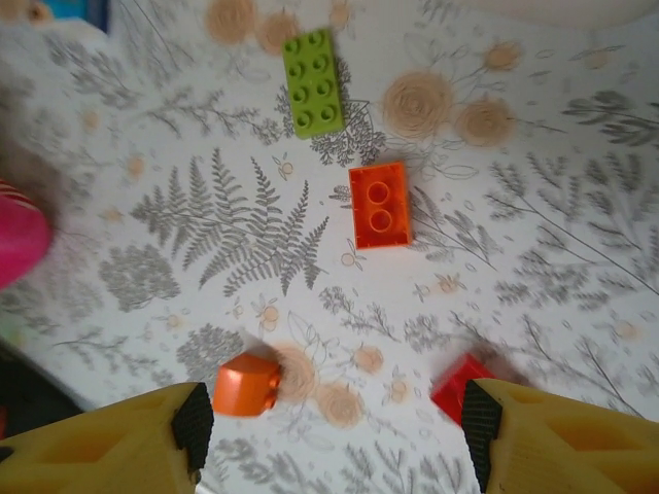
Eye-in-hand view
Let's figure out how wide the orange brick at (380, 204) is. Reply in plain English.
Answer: Around 1.3 inches across.
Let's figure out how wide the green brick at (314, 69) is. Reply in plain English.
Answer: Around 1.3 inches across.
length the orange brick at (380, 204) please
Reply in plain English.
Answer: Looks like 1.9 inches.
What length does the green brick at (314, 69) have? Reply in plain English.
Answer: Approximately 2.6 inches.
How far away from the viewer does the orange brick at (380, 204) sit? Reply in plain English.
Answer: Estimated at 9.1 inches.
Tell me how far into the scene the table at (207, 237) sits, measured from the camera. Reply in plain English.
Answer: Roughly 11.4 inches from the viewpoint.
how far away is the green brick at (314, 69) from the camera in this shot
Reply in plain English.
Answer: It's roughly 9.8 inches from the lens.
